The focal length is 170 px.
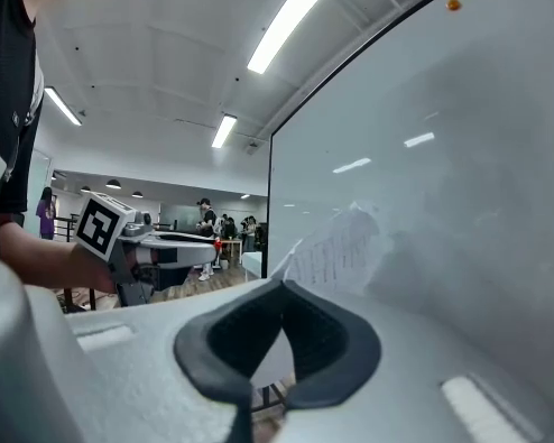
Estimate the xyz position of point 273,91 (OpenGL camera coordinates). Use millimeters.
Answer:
(-93, 2387, -2571)

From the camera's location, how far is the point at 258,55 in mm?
1175

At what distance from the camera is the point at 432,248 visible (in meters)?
0.213

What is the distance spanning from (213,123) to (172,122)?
1.165 metres

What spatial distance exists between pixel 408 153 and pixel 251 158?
15.336ft

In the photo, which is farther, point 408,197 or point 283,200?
point 283,200

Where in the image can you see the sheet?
(333, 247)

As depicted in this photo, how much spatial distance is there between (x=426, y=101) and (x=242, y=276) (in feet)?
13.692

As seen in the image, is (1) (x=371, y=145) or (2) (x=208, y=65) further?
(2) (x=208, y=65)

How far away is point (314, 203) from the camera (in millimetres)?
501

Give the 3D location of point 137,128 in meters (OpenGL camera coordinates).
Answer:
(-3.580, 2.204, -3.183)

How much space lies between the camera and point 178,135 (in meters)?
3.621

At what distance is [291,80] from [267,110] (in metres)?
0.979

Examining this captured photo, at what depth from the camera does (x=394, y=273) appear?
0.271m

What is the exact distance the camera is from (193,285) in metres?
3.158

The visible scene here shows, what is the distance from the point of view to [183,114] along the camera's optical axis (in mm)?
3197

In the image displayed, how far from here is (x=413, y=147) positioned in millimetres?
233

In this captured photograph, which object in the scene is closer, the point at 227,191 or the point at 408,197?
the point at 408,197
